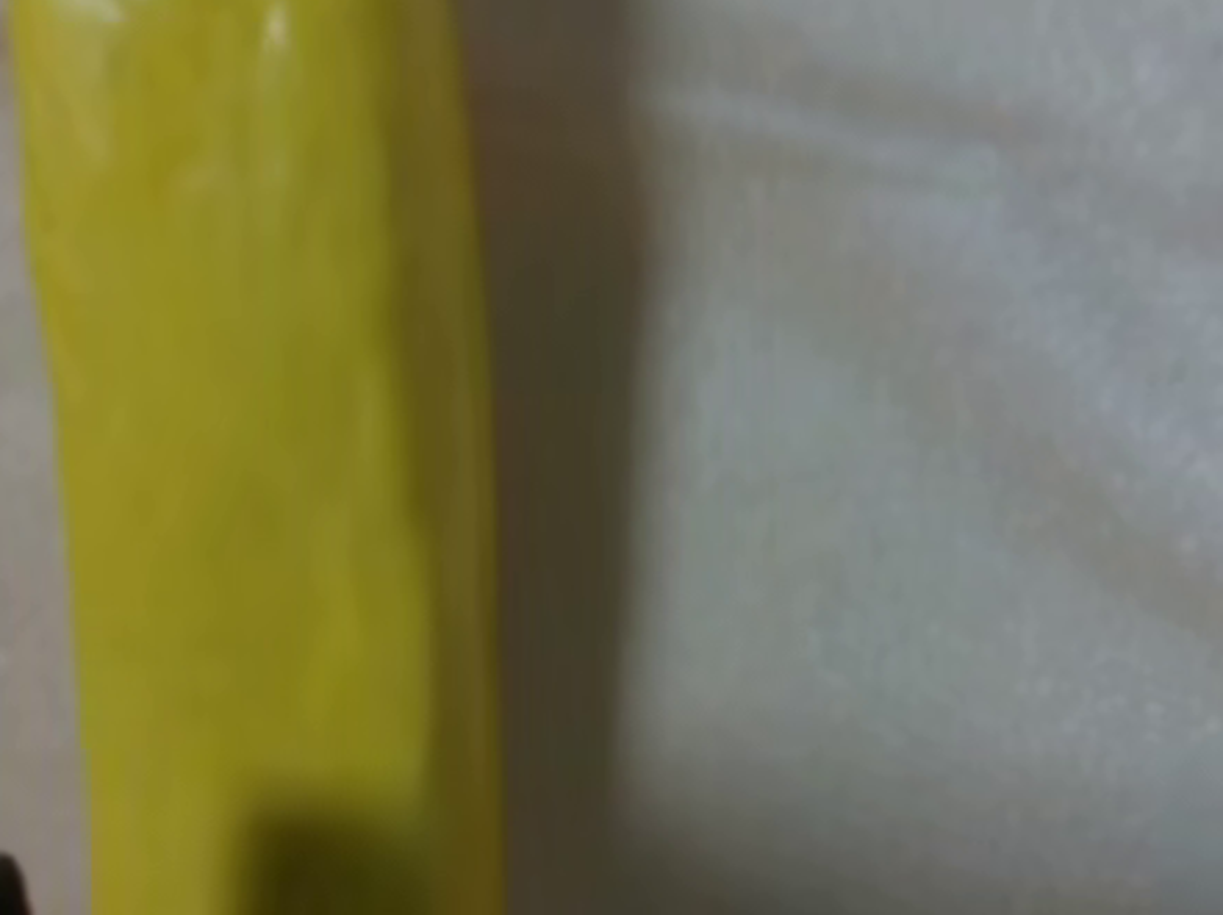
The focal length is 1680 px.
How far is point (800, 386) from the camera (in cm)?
16.9
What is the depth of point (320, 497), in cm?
12.5
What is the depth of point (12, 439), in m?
0.169
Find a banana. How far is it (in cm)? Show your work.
Pixel: (262, 558)
Endpoints: (65, 542), (496, 507)
Size in the image = √((496 − 65)² + (542 − 507)²) = 432 px
Real size ≈ 3.3 cm
Distance from the camera = focal length × real size / size in the image = 1680 × 3.3 / 432 = 12.8 cm
